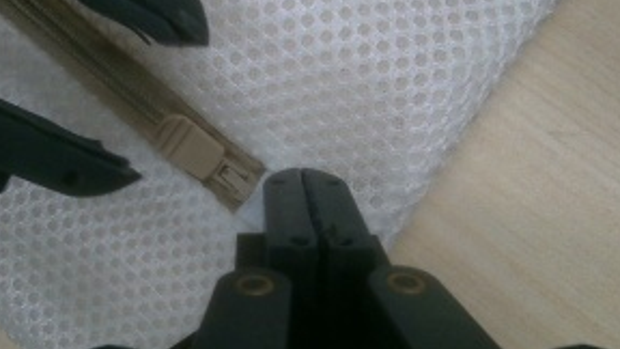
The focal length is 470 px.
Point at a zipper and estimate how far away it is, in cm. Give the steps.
Position in the image: (143, 100)
Edges: (63, 66), (94, 28)
Apparent size = √((94 − 63)² + (66 − 28)²) = 49 px
Physical size ≈ 1.3 cm
Distance from the camera = focal length × physical size / apparent size = 470 × 1.3 / 49 = 12.5 cm
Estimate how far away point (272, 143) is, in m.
0.114
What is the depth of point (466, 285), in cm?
11.1
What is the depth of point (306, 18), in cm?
11.2
